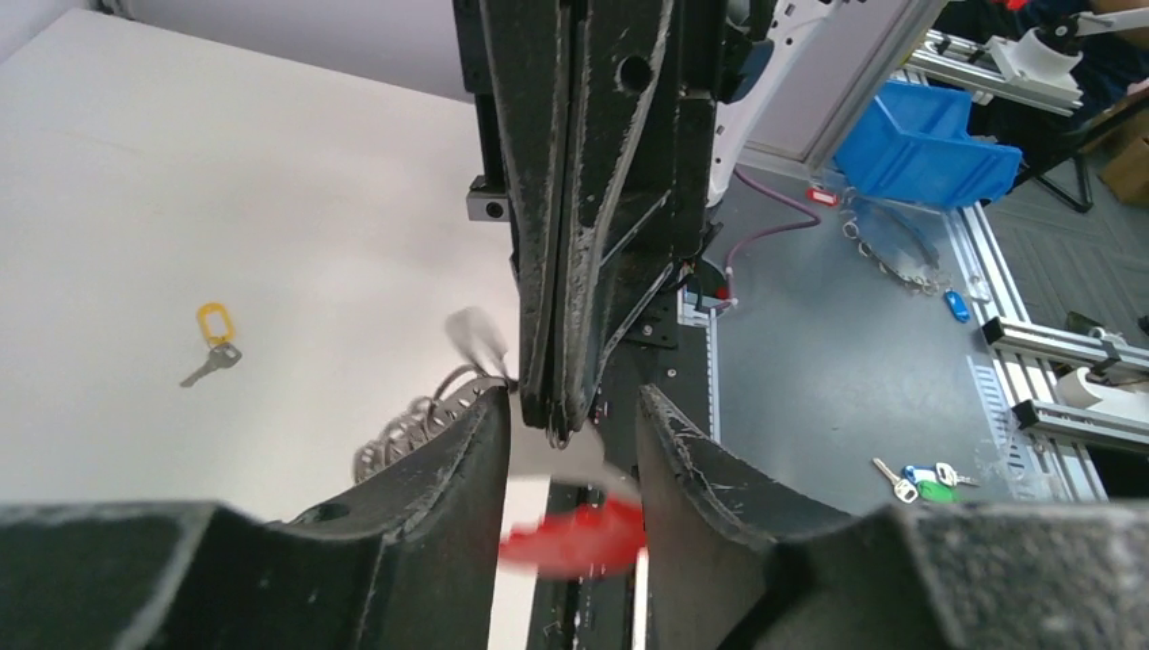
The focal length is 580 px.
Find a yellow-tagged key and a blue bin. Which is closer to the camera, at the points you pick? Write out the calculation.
Yellow-tagged key: at (213, 308), depth ≈ 55.5 cm
Blue bin: at (911, 159), depth ≈ 80.5 cm
Comparison: 55.5 < 80.5
Closer: yellow-tagged key
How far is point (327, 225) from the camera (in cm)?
63.9
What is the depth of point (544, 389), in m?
0.13
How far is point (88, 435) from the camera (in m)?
0.47
